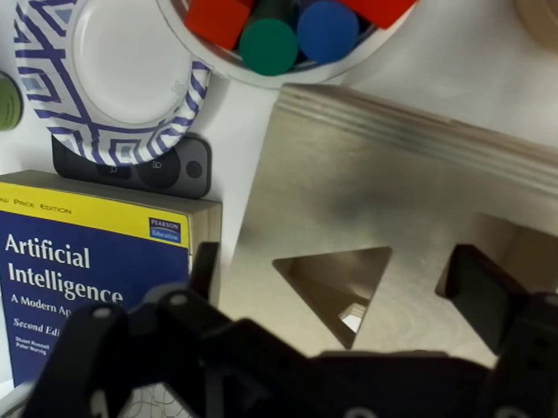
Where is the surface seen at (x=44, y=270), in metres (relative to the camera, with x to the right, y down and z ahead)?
(-0.188, 0.049, 0.331)

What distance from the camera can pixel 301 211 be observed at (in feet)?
0.562

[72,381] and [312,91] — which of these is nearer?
[72,381]

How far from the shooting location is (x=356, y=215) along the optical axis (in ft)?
0.543

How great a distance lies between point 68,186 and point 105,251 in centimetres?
5.9

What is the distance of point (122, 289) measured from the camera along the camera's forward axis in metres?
0.315

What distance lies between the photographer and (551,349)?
9.2 centimetres

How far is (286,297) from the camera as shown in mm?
183

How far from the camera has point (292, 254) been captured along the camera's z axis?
178mm

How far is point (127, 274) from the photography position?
1.016 feet

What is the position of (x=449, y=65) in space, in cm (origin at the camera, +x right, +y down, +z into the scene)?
(10.1, -8.6, 26.3)

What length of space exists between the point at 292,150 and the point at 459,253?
0.233 feet

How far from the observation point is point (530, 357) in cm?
9.0

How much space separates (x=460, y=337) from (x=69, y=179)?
0.310 meters

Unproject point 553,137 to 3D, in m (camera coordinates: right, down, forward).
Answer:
(0.160, -0.042, 0.261)

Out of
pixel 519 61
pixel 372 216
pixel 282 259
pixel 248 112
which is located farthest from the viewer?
pixel 248 112

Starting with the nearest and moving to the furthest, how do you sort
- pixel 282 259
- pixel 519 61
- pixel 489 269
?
pixel 489 269 → pixel 282 259 → pixel 519 61

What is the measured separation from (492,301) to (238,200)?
21.1cm

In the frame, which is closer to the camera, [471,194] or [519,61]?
[471,194]

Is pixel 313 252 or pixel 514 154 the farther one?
pixel 313 252

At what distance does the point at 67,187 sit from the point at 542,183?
303 millimetres

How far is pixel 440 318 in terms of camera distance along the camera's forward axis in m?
0.168

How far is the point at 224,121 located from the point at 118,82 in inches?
3.51
